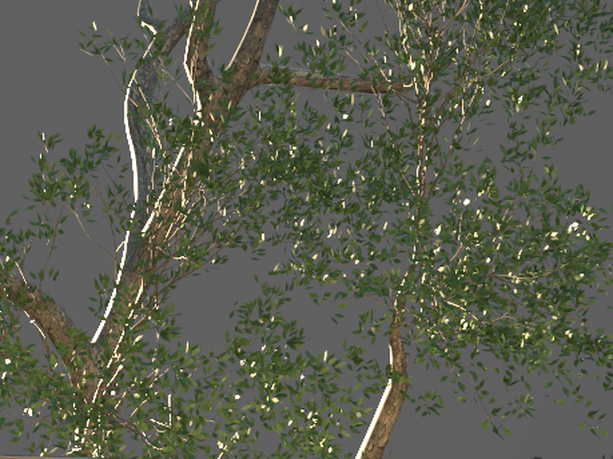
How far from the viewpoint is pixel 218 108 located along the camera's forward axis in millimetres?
11944

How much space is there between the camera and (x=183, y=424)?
710 cm

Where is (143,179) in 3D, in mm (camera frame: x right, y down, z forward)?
(-1828, -560, 13246)

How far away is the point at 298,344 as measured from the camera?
8078mm

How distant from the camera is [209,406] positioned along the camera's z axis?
6.88m

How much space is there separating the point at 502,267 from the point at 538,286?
1.23 feet

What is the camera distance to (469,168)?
24.6ft

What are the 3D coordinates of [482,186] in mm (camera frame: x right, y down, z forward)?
(1076, -264, 7212)

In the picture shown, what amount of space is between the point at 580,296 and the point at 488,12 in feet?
6.76

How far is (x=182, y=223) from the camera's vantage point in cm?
794

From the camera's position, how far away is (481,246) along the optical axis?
6425 mm

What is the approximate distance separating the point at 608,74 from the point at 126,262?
560 centimetres

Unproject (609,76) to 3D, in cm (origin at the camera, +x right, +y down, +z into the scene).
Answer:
(231, -116, 903)

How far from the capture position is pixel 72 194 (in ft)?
24.4

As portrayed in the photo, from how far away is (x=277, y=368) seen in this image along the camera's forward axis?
749 centimetres
